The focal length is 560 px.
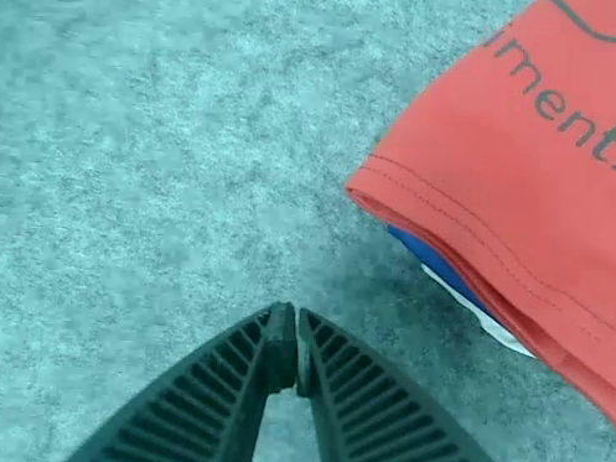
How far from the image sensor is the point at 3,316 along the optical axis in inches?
7.61

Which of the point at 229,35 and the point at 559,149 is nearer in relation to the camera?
the point at 559,149

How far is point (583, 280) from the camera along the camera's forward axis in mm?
176

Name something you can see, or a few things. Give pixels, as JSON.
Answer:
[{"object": "blue garment", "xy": [438, 263]}]

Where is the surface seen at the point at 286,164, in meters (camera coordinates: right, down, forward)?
(-0.009, -0.027, 0.227)

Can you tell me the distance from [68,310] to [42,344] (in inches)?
0.53

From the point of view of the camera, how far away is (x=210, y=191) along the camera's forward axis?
21.8cm

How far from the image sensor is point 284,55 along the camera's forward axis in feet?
0.80

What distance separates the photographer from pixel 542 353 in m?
0.17

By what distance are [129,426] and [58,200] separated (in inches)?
5.46

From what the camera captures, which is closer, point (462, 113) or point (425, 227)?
point (425, 227)

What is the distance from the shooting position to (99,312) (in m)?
0.20

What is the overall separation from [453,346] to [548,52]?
0.395ft

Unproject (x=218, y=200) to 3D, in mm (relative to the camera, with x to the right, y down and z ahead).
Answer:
(-34, -12, 218)

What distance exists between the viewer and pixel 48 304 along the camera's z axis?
19.7cm

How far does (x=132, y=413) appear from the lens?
0.311 feet

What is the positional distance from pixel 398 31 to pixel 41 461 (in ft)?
0.73
